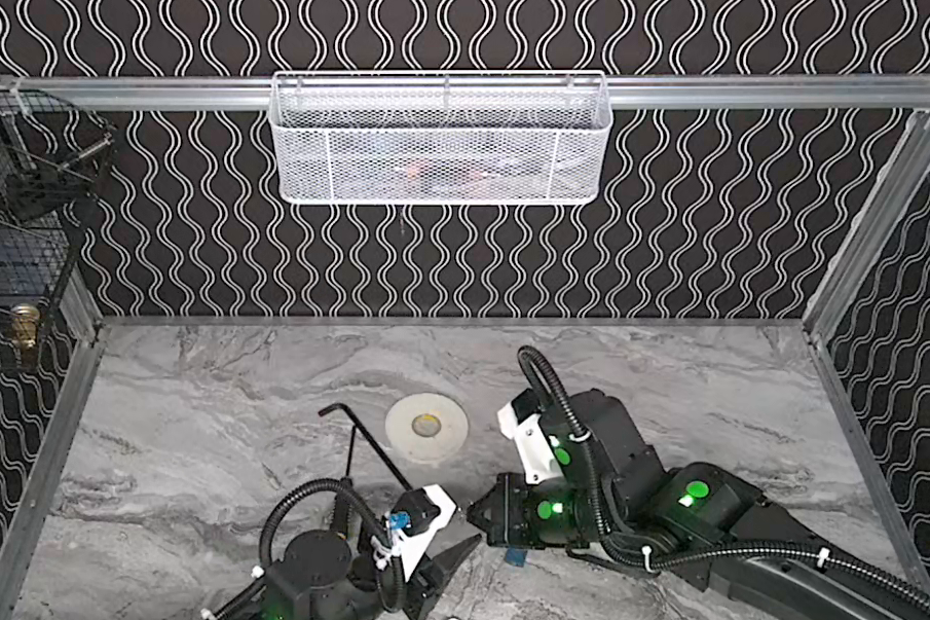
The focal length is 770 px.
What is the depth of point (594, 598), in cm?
93.3
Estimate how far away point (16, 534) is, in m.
1.044
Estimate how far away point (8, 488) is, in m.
1.045
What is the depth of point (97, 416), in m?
1.119
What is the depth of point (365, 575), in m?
0.700
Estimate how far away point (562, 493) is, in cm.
65.4
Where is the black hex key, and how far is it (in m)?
(339, 406), 1.117 m
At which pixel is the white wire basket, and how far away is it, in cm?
(478, 141), 61.7 cm
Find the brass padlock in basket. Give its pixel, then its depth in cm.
(24, 315), 82.3 cm
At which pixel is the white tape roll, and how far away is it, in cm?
(428, 429), 108.8 cm
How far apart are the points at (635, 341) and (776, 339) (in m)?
0.221
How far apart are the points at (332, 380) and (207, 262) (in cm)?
27.3
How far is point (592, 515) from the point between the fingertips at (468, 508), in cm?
19.8
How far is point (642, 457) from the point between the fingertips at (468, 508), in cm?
22.8
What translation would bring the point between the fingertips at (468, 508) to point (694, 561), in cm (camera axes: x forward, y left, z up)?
-24.4, -13.9, -0.4
